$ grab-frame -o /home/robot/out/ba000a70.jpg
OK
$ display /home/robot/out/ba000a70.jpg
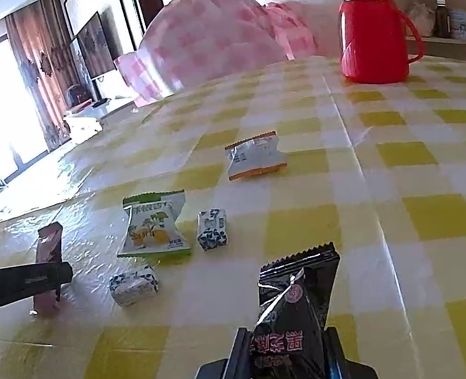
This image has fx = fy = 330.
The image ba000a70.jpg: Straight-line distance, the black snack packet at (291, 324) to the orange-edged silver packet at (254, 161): 235 millimetres.
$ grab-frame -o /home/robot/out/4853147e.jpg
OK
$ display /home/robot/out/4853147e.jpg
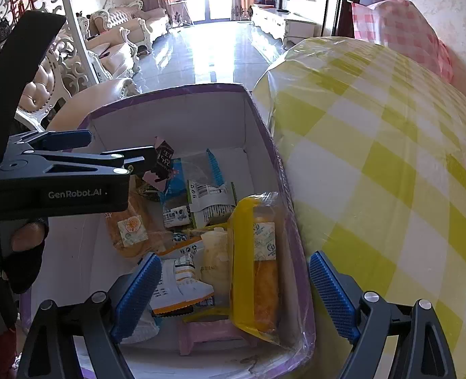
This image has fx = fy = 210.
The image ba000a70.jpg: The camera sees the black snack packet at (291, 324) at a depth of 103 millimetres.
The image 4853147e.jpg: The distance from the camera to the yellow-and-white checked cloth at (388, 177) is 146 millimetres.
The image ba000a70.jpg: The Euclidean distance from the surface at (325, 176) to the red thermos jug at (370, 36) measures 388 millimetres.
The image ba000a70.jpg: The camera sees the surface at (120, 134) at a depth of 664 millimetres.
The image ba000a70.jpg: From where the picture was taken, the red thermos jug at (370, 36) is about 518 millimetres away.
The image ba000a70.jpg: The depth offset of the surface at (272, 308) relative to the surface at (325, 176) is -185 millimetres.
